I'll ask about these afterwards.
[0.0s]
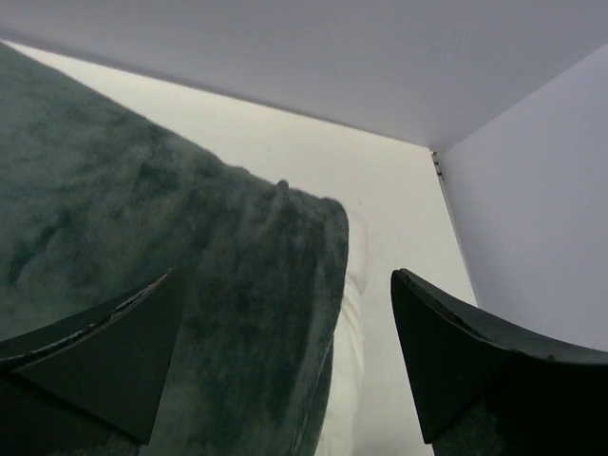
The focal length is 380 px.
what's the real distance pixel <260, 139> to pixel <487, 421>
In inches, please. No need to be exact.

Approx. 24 in.

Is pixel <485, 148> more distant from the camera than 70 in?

Nope.

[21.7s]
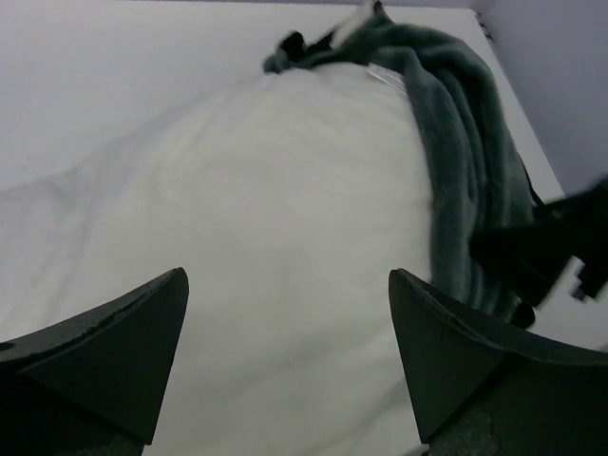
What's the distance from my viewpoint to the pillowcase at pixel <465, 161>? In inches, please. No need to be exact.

Approx. 13 in.

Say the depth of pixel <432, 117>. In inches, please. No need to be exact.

Approx. 14 in.

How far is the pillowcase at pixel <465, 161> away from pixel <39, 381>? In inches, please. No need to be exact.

Approx. 14 in.

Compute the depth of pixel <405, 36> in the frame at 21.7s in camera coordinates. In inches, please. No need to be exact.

Approx. 15 in.

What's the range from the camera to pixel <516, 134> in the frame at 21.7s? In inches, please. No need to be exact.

Approx. 28 in.

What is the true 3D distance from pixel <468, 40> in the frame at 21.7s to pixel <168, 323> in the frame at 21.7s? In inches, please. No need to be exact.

Approx. 33 in.

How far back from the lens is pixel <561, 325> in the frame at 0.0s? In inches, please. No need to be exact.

Approx. 27 in.

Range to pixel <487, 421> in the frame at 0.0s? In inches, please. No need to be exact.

Approx. 3 in.

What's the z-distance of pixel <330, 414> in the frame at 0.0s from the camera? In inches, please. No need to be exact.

Approx. 12 in.

